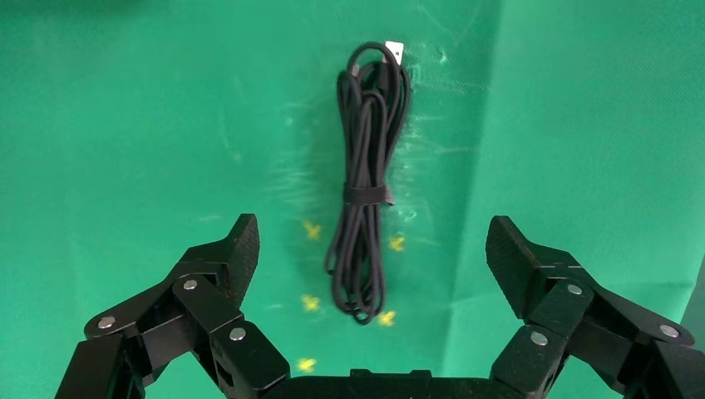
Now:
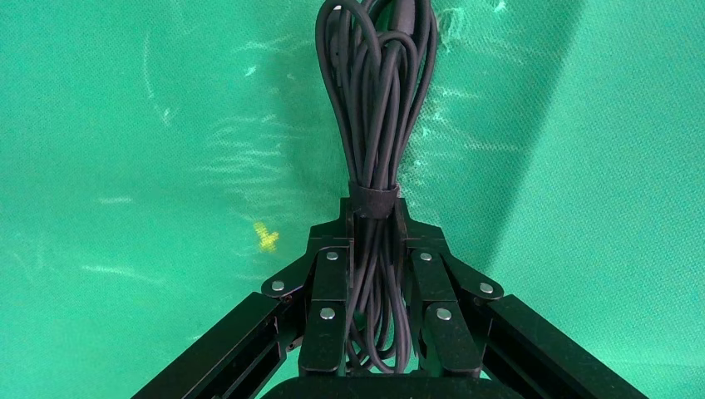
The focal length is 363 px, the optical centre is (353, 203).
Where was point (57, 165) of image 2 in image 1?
[168, 199]
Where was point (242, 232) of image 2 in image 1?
[295, 229]
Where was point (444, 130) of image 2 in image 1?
[420, 143]
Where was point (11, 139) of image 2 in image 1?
[138, 186]
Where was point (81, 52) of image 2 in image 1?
[180, 124]
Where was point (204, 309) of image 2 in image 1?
[274, 286]
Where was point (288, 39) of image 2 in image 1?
[311, 99]
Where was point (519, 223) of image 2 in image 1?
[479, 197]
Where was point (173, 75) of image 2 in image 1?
[240, 131]
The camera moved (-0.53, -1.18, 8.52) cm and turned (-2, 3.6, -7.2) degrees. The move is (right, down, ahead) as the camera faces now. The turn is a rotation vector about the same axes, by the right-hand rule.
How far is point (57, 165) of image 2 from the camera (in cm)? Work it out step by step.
Same point in image 1: (168, 199)
Lens distortion: small
Corrected for the turn = (168, 199) rotated by (2, -3.6, 7.2) degrees = (141, 160)
Parallax in x = 141 - 57 = 84 px
Pixels from centre = 141 - 353 = -212 px
Depth = (focal length × move right - pixels from centre × move ahead) / parallax = (363 × (-0.53) - (-212) × 8.52) / 84 = (-192.39 - (-1806.24)) / 84 = 1613.85 / 84 = 19.2 cm
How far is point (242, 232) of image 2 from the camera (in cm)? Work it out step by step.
Same point in image 1: (295, 229)
Lens distortion: small
Corrected for the turn = (295, 229) rotated by (2, -3.6, 7.2) degrees = (269, 208)
Parallax in x = 269 - 242 = 27 px
Pixels from centre = 269 - 353 = -84 px
Depth = (focal length × move right - pixels from centre × move ahead) / parallax = (363 × (-0.53) - (-84) × 8.52) / 27 = (-192.39 - (-715.68)) / 27 = 523.29 / 27 = 19.4 cm
